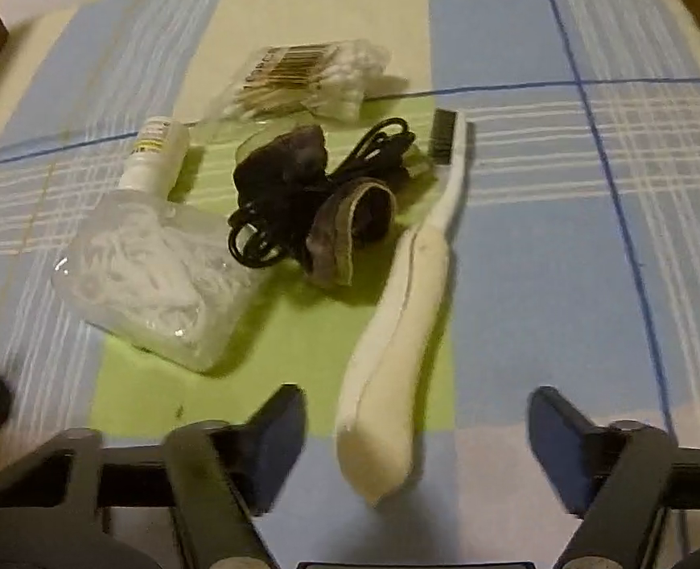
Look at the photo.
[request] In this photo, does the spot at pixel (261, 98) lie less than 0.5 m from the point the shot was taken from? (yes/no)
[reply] yes
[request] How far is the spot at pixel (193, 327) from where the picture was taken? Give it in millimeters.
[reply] 225 mm
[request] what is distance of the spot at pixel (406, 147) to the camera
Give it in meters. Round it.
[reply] 0.25 m
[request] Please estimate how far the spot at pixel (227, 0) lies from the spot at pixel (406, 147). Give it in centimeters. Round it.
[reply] 22 cm
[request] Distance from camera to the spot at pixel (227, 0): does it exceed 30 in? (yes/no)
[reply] no
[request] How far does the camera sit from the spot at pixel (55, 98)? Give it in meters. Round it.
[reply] 0.36 m
